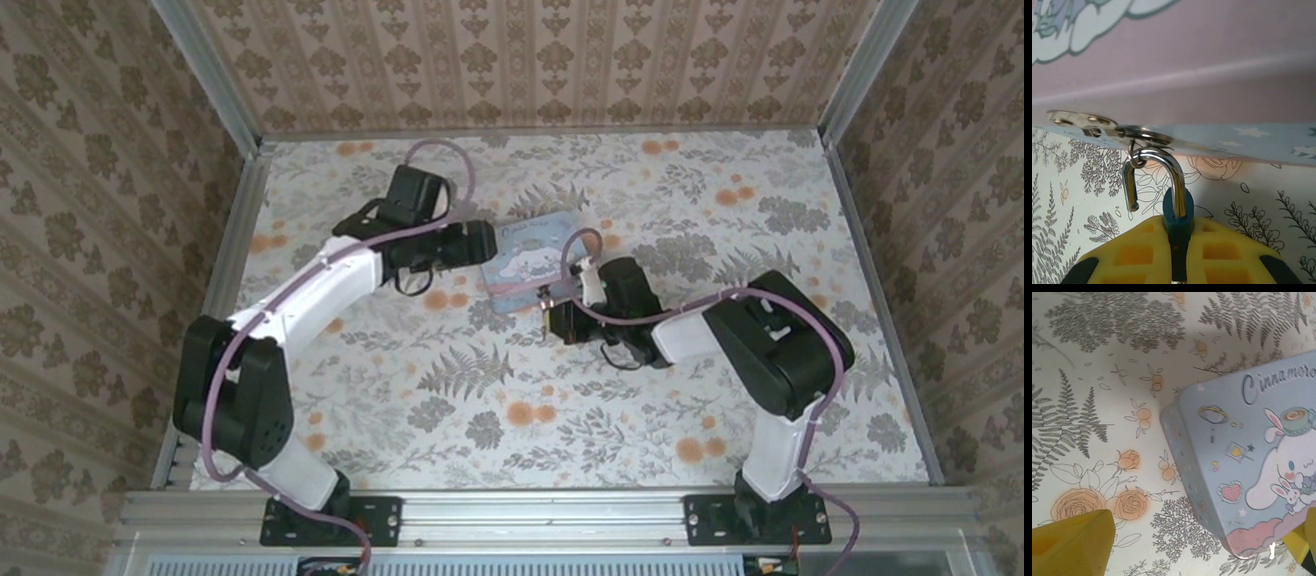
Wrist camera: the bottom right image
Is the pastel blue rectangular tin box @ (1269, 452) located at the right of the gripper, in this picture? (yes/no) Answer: Yes
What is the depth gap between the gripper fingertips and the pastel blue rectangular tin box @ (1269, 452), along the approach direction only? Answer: 8.1 cm ahead.
